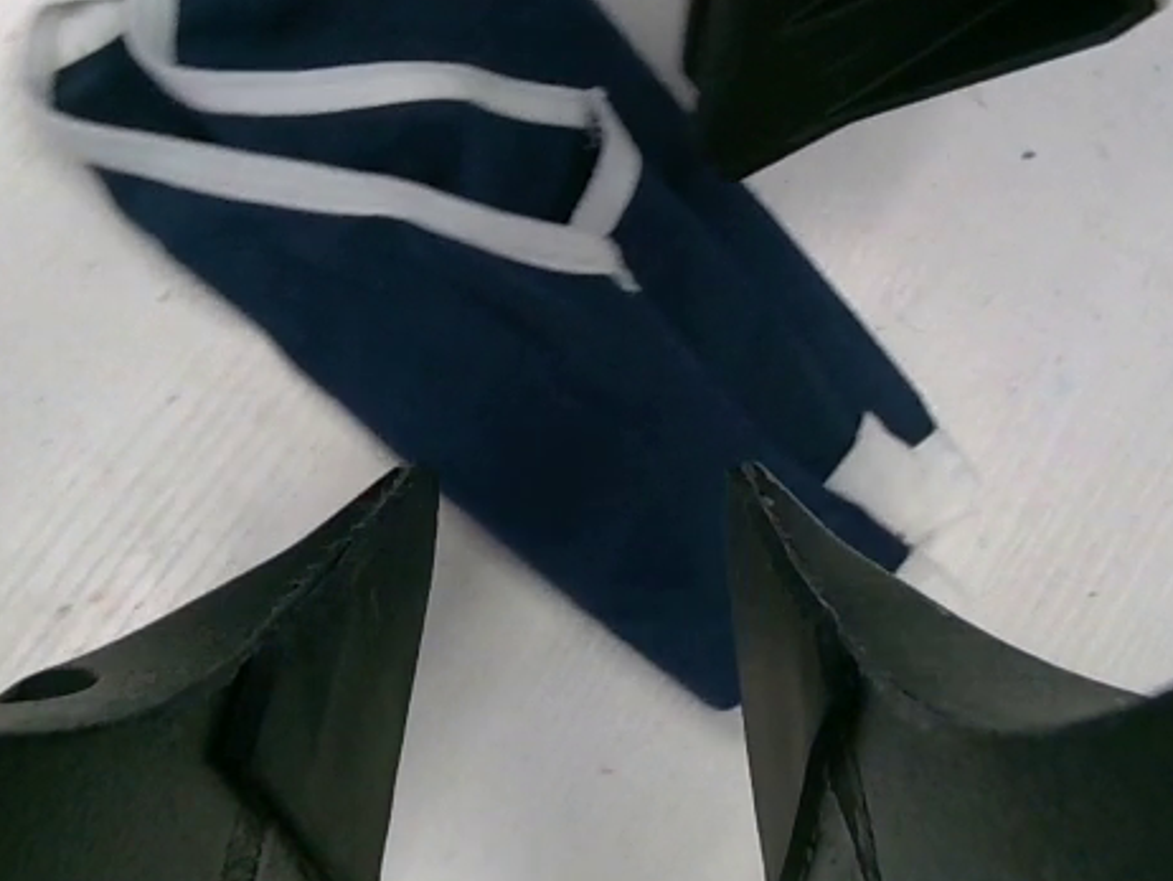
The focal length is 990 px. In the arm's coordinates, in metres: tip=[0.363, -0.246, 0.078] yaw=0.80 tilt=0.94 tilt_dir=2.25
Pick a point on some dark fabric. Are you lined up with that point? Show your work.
Dark fabric: at (585, 412)
Spot straight below the gripper: (552, 458)
Error right in the picture: about 0.006 m
Error up in the picture: about 0.009 m
Picture right, in the arm's axes = (cos(yaw), sin(yaw)) = (cos(0.80), sin(0.80)) = (0.697, 0.717)
Picture up, in the arm's axes = (-sin(yaw), cos(yaw)) = (-0.717, 0.697)
Move = error right * picture right + error up * picture up = 0.006 * (0.697, 0.717) + 0.009 * (-0.717, 0.697) = (-0.002, 0.011) m
New position = tip + move = (0.363, -0.246) + (-0.002, 0.011) = (0.361, -0.235) m
Length of the move = sqrt((-0.002)^2 + 0.011^2) = 0.011 m
Lined up (within 0.02 m)? 0.011 < 0.02, so yes
